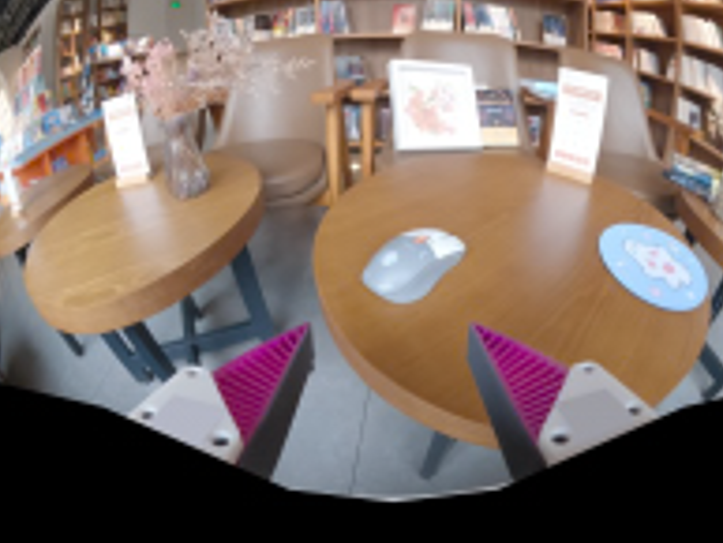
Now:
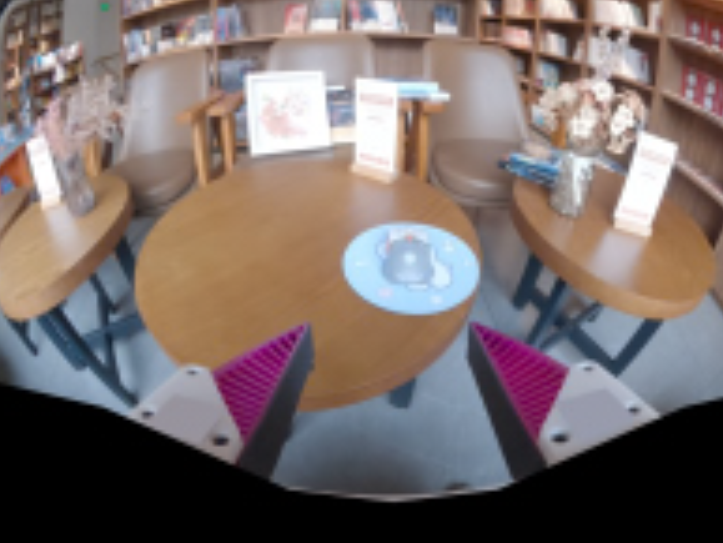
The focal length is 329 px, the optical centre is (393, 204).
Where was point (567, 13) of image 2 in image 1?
[657, 30]
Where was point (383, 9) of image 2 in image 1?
[496, 15]
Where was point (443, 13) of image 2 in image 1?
[552, 23]
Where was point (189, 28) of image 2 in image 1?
[286, 20]
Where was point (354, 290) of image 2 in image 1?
[630, 290]
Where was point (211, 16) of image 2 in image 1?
[314, 9]
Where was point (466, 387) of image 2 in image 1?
hidden
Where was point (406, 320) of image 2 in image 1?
[680, 316]
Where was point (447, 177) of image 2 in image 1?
hidden
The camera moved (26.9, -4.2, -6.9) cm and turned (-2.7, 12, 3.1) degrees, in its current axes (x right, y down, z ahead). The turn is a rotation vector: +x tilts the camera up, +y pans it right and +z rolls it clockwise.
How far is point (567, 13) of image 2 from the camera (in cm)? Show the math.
Same point in image 1: (657, 30)
Lens distortion: too large to triangulate
Depth ≈ 215.4 cm
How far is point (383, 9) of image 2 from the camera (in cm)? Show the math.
Same point in image 1: (496, 15)
Lens distortion: too large to triangulate
Depth ≈ 179.7 cm
